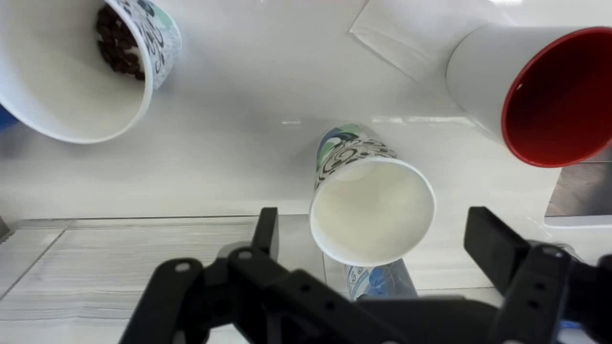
- Can you tell how far the white paper cup at pixel x=62, y=86 is from the camera?
- 8.9 inches
- depth from camera for the spot at x=580, y=95
- 9.8 inches
- Check which of the spot at x=154, y=267 and the spot at x=32, y=102 is farther from the camera.
- The spot at x=154, y=267
- I'm wondering how far the spot at x=580, y=95 is from the white paper cup at pixel x=62, y=86.
- 13.8 inches
- Can you tell how far the spot at x=371, y=238 is from the camera?
- 10.6 inches
- Camera distance of the spot at x=45, y=109?
- 8.2 inches
